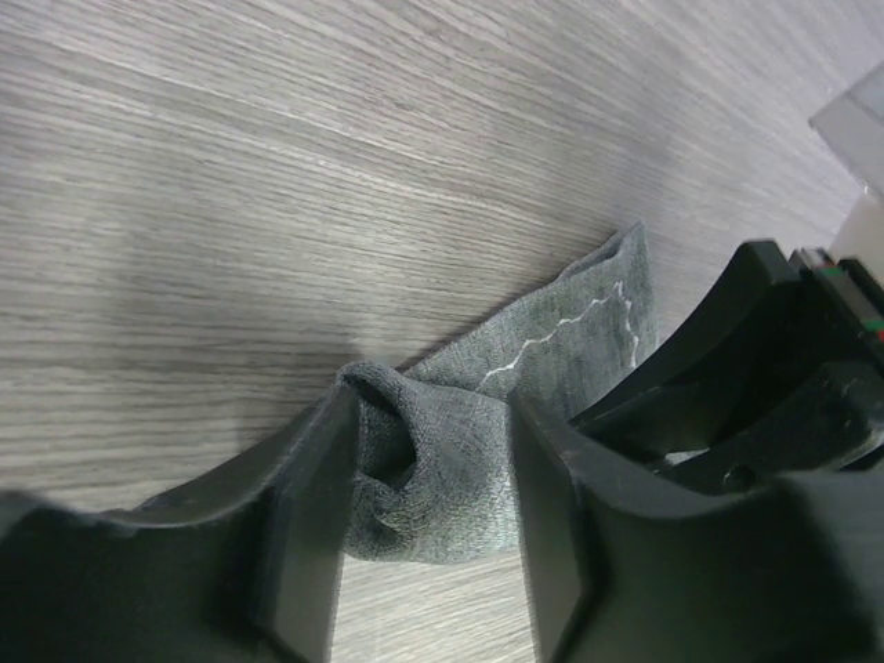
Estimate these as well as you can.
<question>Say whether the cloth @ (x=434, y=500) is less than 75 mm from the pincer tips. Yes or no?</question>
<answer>yes</answer>
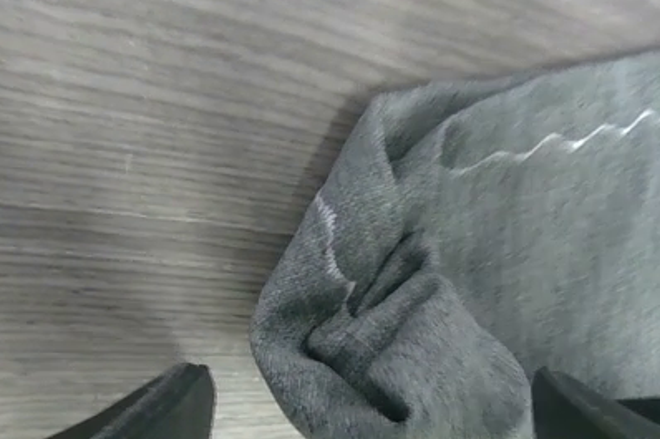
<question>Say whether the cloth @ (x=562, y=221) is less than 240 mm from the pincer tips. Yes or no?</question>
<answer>yes</answer>
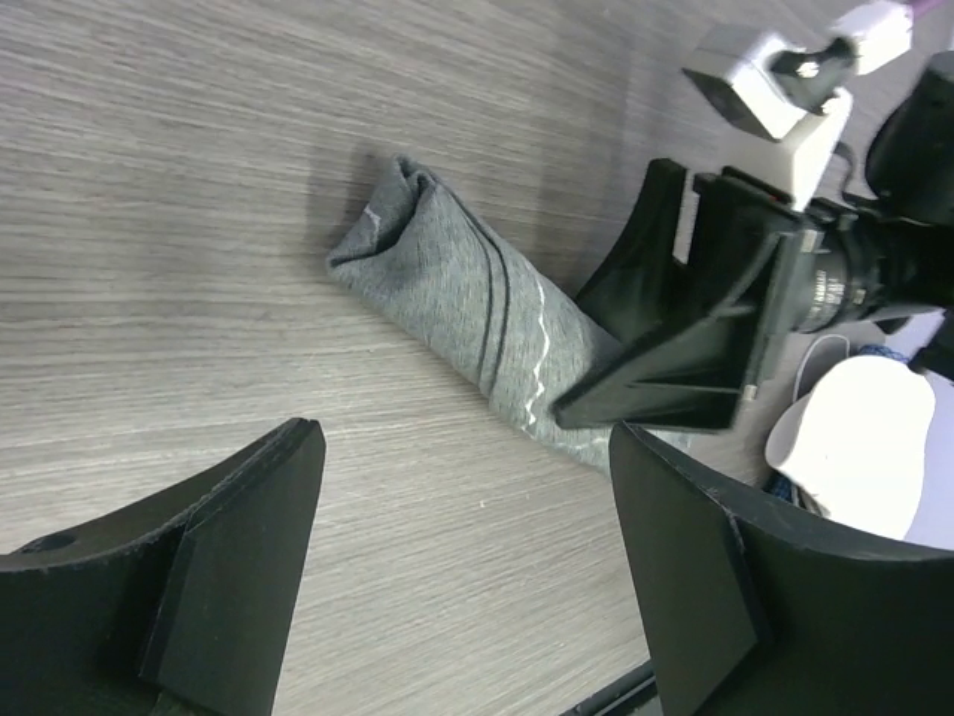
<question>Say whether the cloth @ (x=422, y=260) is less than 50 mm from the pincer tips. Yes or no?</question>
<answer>no</answer>
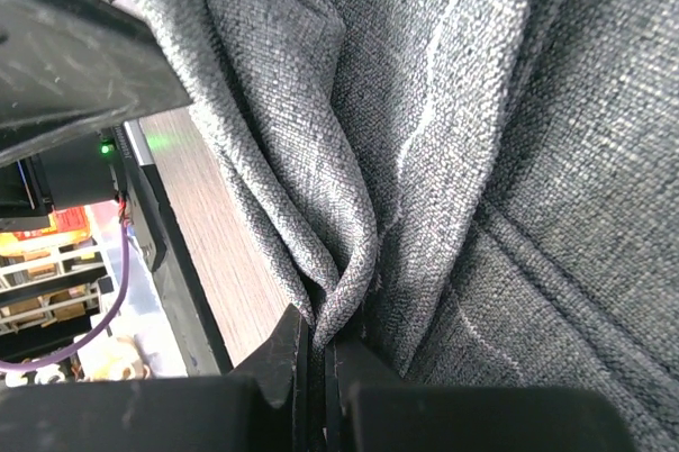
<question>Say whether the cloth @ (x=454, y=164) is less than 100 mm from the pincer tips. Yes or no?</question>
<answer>yes</answer>
